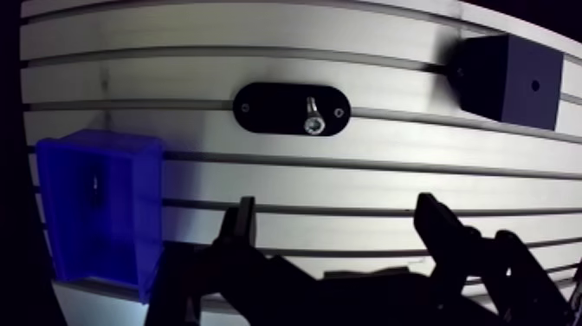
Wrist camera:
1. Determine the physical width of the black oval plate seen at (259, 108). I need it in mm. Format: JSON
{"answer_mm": 45}
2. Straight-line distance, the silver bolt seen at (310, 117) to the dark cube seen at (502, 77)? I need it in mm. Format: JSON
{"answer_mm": 167}
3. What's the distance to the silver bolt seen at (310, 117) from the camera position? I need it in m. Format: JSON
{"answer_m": 0.246}
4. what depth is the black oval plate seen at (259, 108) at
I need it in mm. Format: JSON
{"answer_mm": 287}
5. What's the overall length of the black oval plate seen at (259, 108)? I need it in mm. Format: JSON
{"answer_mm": 105}
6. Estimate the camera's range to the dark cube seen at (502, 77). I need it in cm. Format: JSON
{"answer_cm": 22.1}
